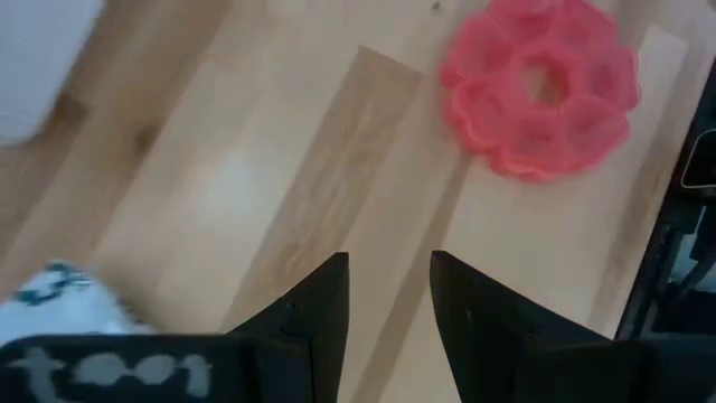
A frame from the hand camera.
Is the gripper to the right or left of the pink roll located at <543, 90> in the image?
Left
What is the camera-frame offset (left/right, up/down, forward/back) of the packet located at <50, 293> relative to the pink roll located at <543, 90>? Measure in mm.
Left 280mm, then down 123mm, then back 67mm
